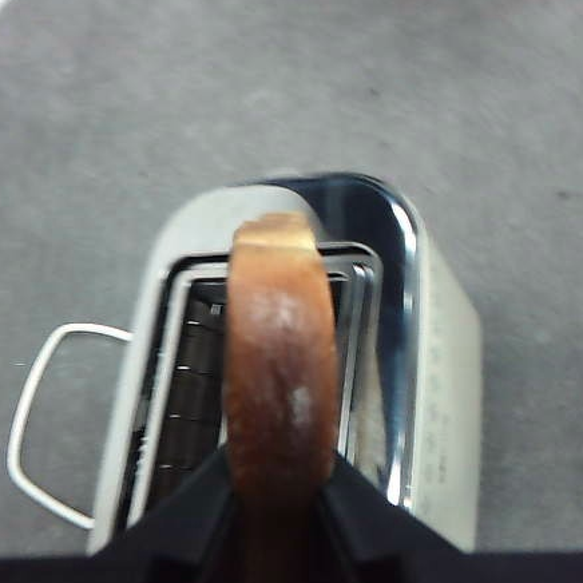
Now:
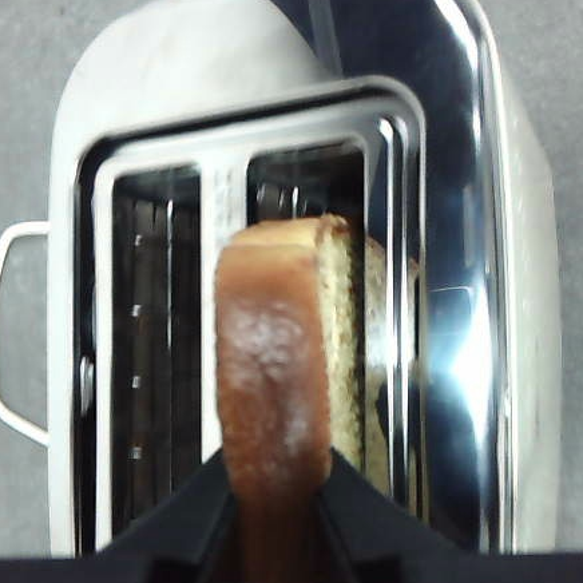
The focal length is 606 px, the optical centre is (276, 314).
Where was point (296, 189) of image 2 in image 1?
hidden
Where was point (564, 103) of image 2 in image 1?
[494, 283]
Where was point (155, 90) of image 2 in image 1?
[226, 233]
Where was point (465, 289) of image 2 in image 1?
[396, 361]
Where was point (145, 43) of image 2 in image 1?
[223, 206]
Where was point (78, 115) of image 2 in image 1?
[172, 241]
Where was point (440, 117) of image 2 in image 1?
[390, 267]
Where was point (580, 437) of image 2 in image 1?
[496, 530]
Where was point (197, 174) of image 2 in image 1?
hidden
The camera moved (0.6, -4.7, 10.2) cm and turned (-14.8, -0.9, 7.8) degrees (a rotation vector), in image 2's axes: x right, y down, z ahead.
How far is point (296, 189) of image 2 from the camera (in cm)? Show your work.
Same point in image 1: hidden, so can't triangulate
Estimated depth ≈ 19.4 cm
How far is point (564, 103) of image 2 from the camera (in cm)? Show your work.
Same point in image 1: (494, 283)
Lens distortion: small
Without the rotation = (494, 283) rotated by (14.8, 0.9, -7.8) degrees = (500, 87)
Disparity in x = 500 − 564 = -64 px
Pixels from centre = 500 − 276 = 224 px
Depth = (focal length × move right − pixels from centre × move ahead) ÷ disparity = (606 × 0.6 − 224 × 10.2) ÷ (-64) = (363.6 − 2284.8) ÷ (-64) = -1921.2 ÷ (-64) = 30.0 cm
